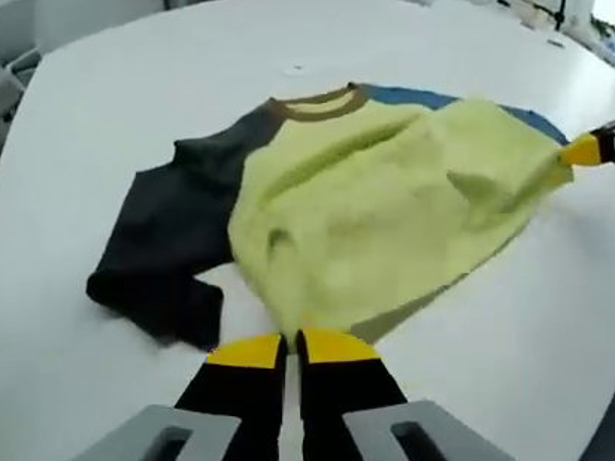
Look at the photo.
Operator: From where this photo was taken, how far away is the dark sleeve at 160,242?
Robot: 22.4 cm
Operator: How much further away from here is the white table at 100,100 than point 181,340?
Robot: 17.8 cm
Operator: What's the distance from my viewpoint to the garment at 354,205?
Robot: 23.4 cm
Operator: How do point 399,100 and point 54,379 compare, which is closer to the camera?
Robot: point 54,379
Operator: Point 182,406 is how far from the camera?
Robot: 6.6 cm
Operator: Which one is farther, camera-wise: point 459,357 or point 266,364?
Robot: point 459,357
